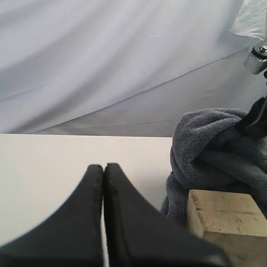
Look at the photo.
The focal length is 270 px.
Are my fingertips within 6.6 cm of the cube near (228,223)?
No
